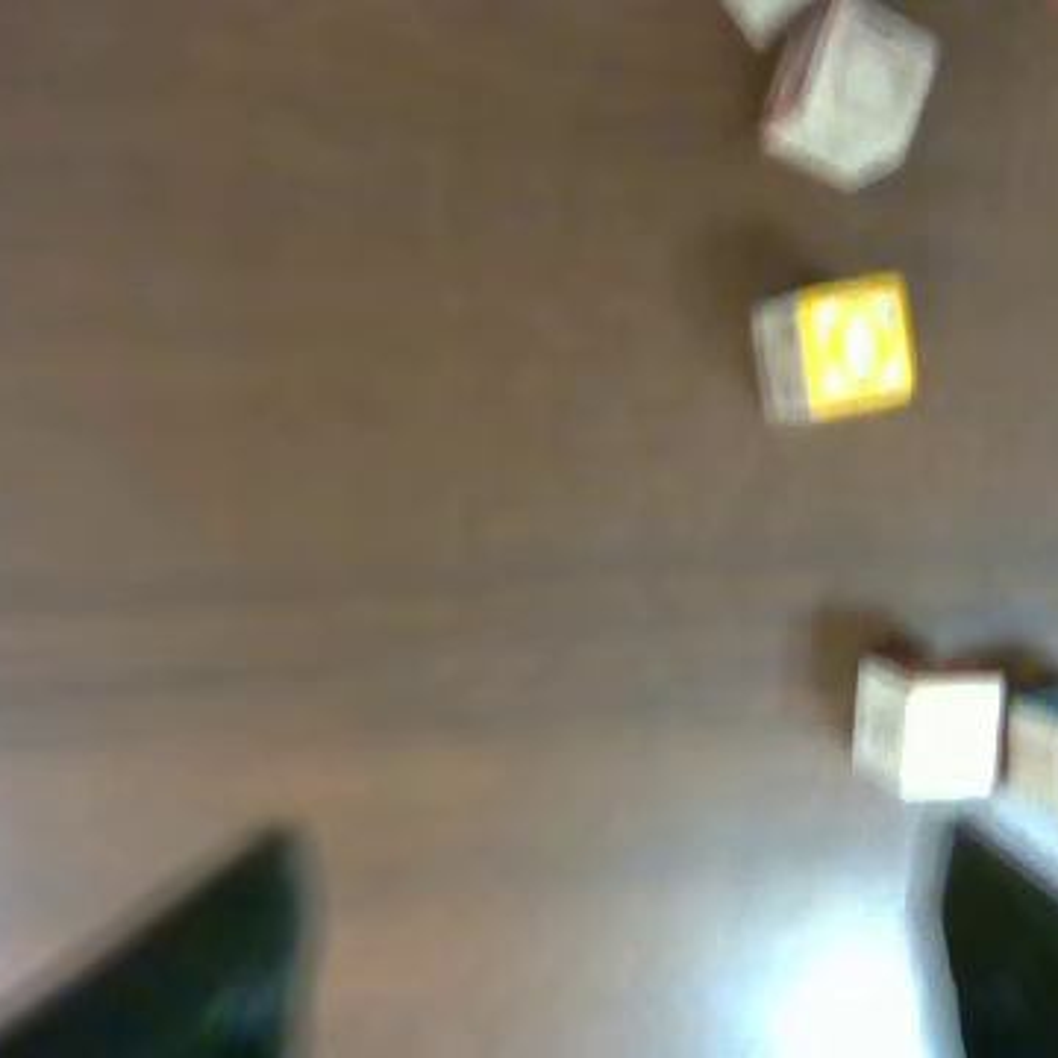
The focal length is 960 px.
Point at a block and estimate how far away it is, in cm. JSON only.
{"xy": [853, 74], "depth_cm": 23.8}
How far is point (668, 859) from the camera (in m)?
0.279
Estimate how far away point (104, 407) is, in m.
0.228
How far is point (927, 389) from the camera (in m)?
0.286
